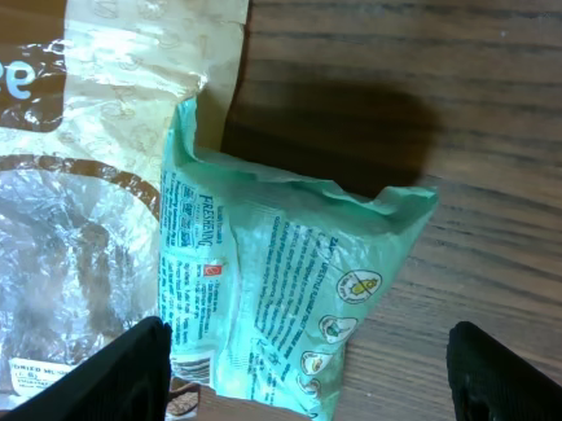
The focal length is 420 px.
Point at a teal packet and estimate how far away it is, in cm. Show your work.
Location: (286, 251)
Edge pixels: (160, 230), (370, 309)
Span in pixels = sqrt((370 - 160)**2 + (309 - 230)**2) = 224 px
Actual span ~ 5.9 cm
Distance = focal length * actual span / span in pixels = 420 * 5.9 / 224 = 11.1 cm
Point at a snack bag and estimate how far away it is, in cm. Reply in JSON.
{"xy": [65, 44], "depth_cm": 11.0}
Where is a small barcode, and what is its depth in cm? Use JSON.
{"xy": [191, 371], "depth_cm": 13.5}
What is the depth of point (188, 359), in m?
0.131
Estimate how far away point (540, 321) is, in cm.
14.2
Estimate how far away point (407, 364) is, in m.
0.166
